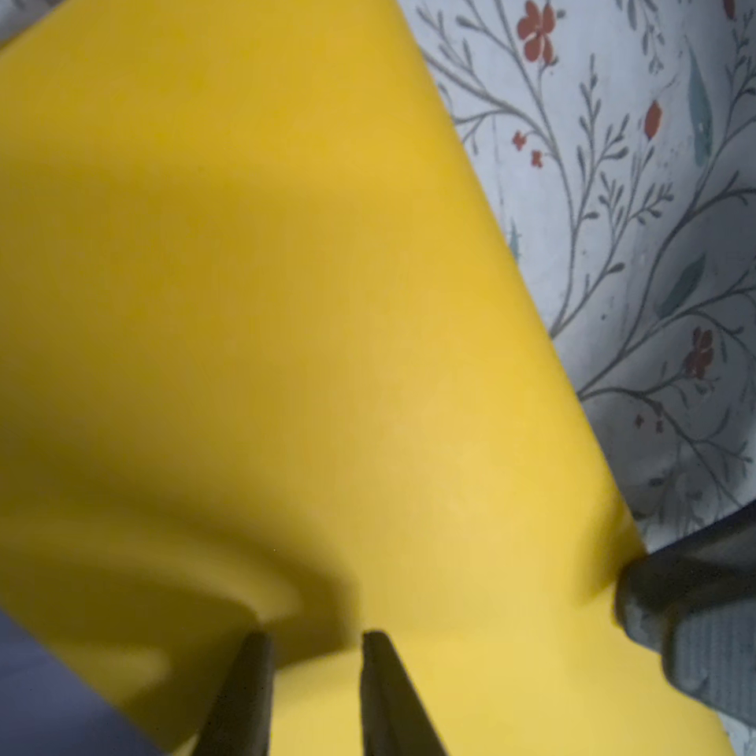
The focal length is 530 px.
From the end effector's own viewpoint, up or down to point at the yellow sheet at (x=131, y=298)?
Up.
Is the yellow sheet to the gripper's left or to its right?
Left.
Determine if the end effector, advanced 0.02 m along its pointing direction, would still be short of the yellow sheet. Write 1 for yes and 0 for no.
0
